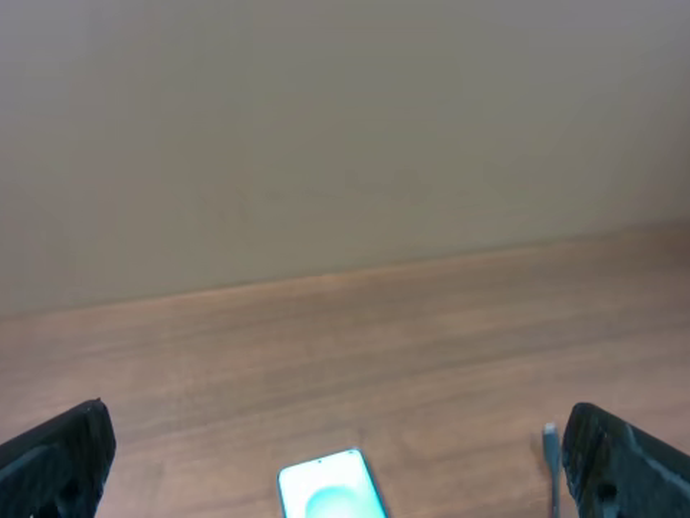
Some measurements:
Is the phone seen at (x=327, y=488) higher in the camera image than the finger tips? no
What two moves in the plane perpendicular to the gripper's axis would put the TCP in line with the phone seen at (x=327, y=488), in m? 0.014 meters left and 0.235 meters down
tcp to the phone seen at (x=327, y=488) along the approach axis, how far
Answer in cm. around 16.7 centimeters
